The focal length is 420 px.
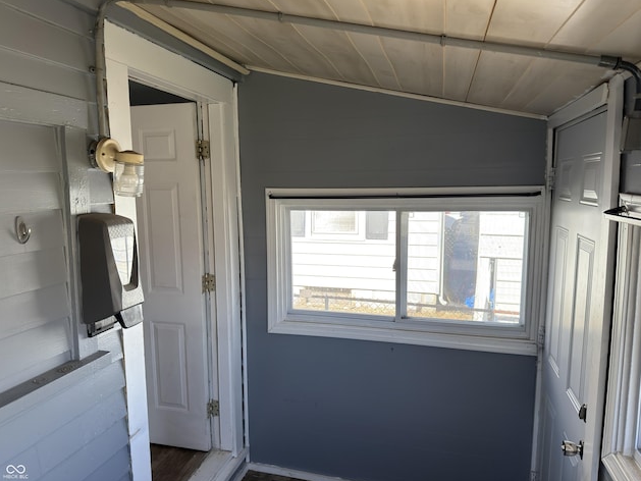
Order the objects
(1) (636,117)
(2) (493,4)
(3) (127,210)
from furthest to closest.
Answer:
1. (3) (127,210)
2. (1) (636,117)
3. (2) (493,4)

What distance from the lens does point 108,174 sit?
1.42 m

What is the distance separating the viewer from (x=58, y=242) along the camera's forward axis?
1244 millimetres

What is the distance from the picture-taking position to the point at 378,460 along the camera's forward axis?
2382 millimetres

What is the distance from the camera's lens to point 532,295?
207 centimetres

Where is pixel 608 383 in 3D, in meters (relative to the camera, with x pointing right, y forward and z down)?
(0.84, 1.22, 0.42)

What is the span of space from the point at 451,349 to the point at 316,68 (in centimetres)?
157

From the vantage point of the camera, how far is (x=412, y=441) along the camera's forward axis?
2318mm

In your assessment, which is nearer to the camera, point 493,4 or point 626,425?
point 493,4

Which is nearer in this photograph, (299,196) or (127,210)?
(127,210)

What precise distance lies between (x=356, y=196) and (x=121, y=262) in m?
1.28

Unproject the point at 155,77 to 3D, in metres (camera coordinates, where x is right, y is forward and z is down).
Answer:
(-0.66, 1.68, -0.65)

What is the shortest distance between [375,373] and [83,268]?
161 centimetres

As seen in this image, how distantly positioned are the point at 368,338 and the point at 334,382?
34 centimetres

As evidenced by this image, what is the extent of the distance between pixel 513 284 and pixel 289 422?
1.49 m

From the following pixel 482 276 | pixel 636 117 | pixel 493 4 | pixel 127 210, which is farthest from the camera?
pixel 482 276

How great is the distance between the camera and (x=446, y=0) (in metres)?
0.88

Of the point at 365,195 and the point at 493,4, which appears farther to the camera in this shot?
the point at 365,195

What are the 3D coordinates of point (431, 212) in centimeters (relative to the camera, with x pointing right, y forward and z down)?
(59, 221, -15)

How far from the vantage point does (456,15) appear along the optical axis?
954mm

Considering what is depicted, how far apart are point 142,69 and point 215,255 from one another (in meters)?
1.03

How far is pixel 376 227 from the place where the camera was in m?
2.32

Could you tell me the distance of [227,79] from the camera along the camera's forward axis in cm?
224
